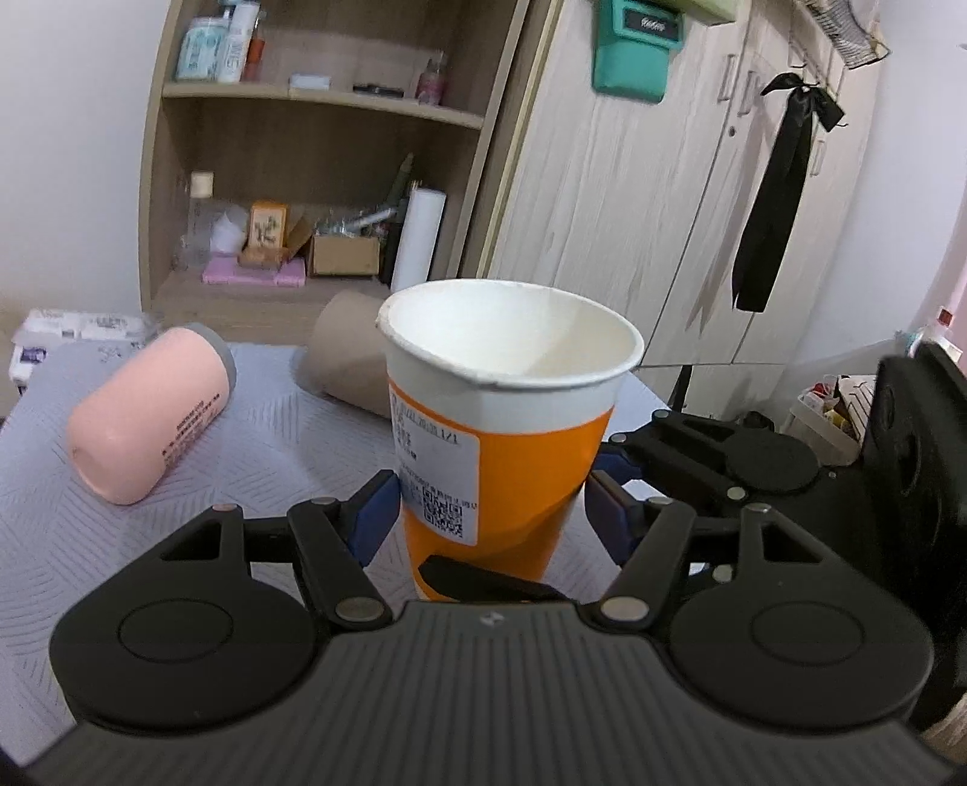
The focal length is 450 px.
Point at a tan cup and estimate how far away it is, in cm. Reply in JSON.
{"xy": [345, 357], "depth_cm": 27.8}
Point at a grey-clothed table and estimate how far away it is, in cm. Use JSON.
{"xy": [121, 545], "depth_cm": 15.4}
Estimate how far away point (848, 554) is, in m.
0.106
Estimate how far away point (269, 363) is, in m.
0.326
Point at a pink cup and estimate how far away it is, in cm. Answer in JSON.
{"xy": [152, 418], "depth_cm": 17.8}
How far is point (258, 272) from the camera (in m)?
0.645
